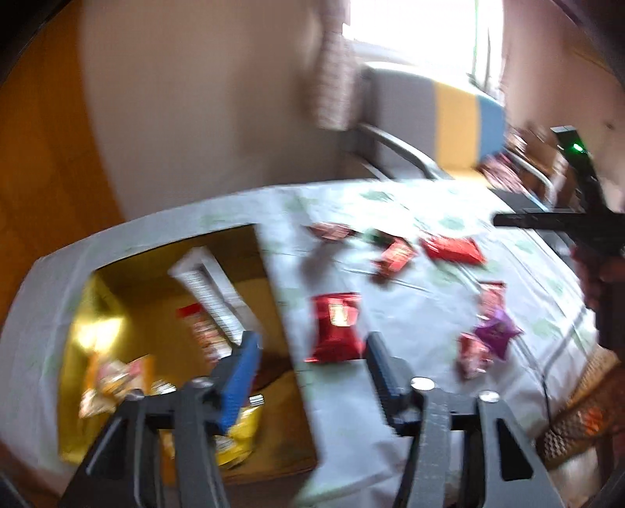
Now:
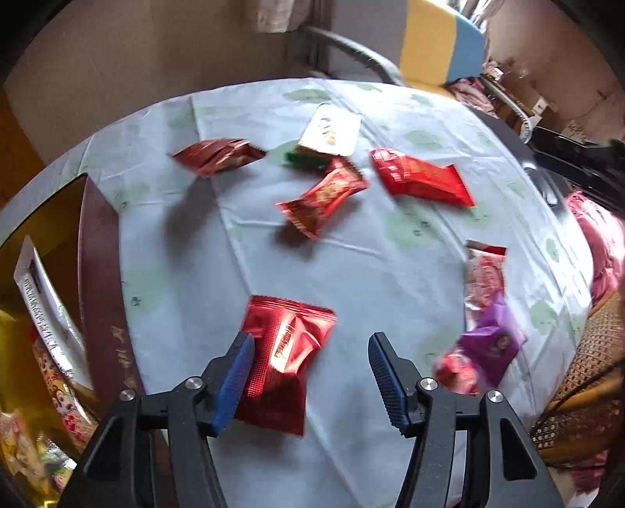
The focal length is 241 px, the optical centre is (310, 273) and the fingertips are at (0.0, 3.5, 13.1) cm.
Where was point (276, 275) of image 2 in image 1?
[369, 296]
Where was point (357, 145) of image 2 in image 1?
[411, 231]
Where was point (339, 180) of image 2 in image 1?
[401, 250]
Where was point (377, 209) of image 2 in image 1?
[423, 267]
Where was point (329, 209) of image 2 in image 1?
[397, 266]
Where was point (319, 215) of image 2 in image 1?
[391, 267]
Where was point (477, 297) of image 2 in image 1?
[485, 311]
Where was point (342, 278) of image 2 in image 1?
[404, 299]
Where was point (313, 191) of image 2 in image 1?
[388, 255]
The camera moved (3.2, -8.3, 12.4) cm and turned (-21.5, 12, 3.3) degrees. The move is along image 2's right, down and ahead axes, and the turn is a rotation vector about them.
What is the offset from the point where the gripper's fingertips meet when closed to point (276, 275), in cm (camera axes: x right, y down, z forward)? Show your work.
In image 1: (369, 296)
Lens distortion: small
With the camera's turn undone = (369, 296) rotated by (21.5, -12, -3.3) degrees = (317, 202)
Disparity in y = 202 - 275 = -73 px
Pixels from centre = 202 - 273 = -71 px
Depth = (focal length × move down - pixels from centre × move ahead) / disparity = (241 × (-8.3) - (-71) × 12.4) / (-73) = (-2000.3 - (-880.4)) / (-73) = -1119.9 / (-73) = 15.3 cm
Right of the camera = (x - centre x) × depth / focal length = (276 - 310) × 15.3 / 241 = -2.2 cm
Down from the camera = (y - centre y) × depth / focal length = (275 - 273) × 15.3 / 241 = 0.1 cm
From the fingertips = (right, down, depth) - fingertips = (-2.2, 0.1, 15.3) - (0.0, 3.5, 13.1) = (-2.2, -3.4, 2.2) cm
Would the fingertips close on that exact spot? no
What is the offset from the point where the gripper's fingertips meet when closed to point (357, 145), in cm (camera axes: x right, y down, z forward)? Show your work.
In image 1: (411, 231)
Lens distortion: too large to triangulate
Estimated depth ≈ 22.7 cm
Right of the camera ≈ 5.0 cm
Down from the camera ≈ -13.6 cm
From the fingertips = (right, down, depth) - fingertips = (5.0, -13.6, 22.7) - (0.0, 3.5, 13.1) = (5.0, -17.1, 9.6) cm
Would the fingertips close on that exact spot? no
